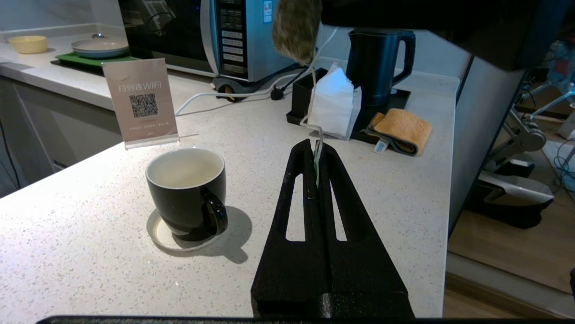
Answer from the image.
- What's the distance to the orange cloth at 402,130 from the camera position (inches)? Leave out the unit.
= 23.6
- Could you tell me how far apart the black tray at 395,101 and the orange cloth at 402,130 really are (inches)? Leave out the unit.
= 8.4
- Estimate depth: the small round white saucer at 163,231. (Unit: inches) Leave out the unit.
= 15.0
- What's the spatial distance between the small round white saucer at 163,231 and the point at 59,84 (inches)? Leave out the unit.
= 30.5
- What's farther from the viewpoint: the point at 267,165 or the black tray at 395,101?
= black tray at 395,101
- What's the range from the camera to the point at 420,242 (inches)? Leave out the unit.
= 15.4
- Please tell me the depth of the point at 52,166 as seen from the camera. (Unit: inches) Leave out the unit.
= 49.4
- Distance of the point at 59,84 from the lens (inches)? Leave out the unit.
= 33.7
